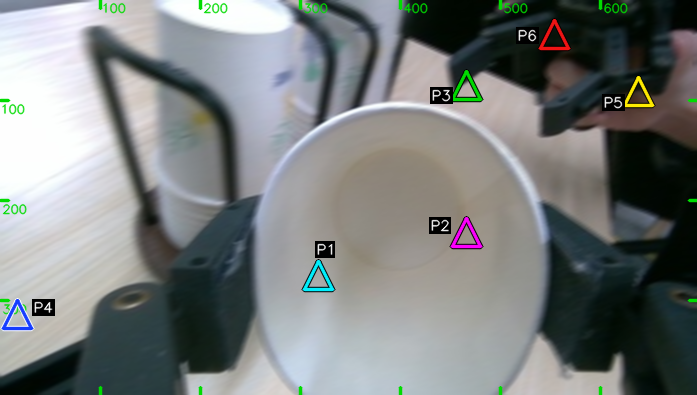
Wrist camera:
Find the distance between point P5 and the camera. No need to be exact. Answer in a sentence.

Judging by eye, point P5 is 28 centimetres from the camera.

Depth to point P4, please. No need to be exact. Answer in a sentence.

The distance between the lens and point P4 is 17 centimetres.

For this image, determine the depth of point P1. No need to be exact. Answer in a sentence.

In this image, the depth of point P1 is roughly 10 centimetres.

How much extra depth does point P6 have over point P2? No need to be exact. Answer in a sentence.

From the camera, point P6 is more distant than point P2 by 15 centimetres.

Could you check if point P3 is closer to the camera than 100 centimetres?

yes

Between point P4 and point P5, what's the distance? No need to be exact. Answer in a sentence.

The actual distance between point P4 and point P5 is close to 42 centimetres.

